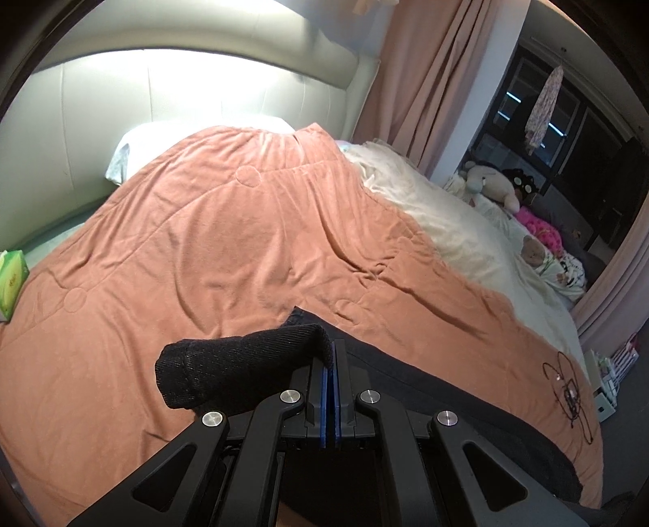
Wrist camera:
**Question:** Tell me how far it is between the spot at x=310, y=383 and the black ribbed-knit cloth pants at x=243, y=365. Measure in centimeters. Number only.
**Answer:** 3.2

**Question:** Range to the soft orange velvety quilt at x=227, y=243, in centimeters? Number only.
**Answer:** 38.2

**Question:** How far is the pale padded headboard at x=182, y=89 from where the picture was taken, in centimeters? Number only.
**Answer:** 42.1

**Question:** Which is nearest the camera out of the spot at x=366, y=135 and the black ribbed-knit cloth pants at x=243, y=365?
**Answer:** black ribbed-knit cloth pants at x=243, y=365

